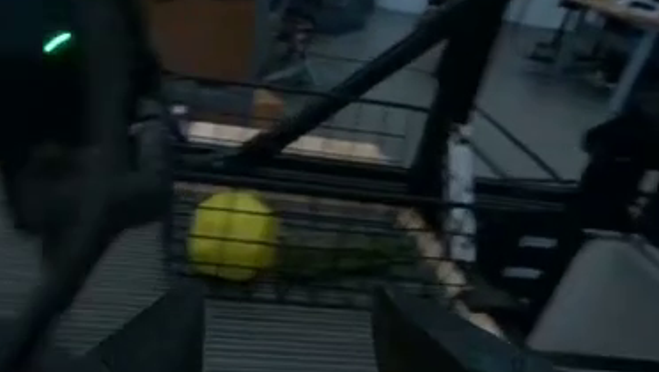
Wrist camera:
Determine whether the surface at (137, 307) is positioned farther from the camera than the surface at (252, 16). no
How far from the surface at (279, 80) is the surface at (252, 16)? 151 cm
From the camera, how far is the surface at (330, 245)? 58 cm
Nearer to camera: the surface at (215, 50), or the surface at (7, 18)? the surface at (7, 18)
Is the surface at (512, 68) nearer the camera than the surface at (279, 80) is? no
